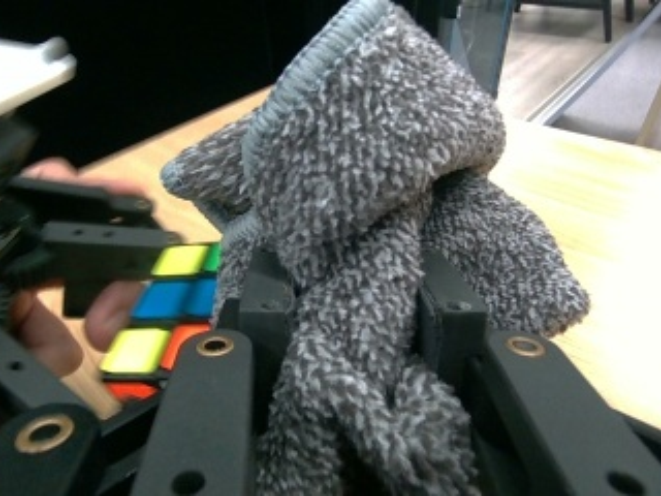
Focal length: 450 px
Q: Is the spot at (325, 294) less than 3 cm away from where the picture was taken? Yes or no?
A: No.
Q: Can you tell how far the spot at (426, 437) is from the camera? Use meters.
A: Close to 0.068 m.
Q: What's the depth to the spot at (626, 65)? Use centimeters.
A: The depth is 219.0 cm.
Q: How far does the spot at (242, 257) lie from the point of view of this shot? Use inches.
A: I'd say 3.7 in.
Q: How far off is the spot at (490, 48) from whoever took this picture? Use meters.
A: It's roughly 1.762 m from the lens.
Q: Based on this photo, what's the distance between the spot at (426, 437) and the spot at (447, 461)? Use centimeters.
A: approx 0.4 cm
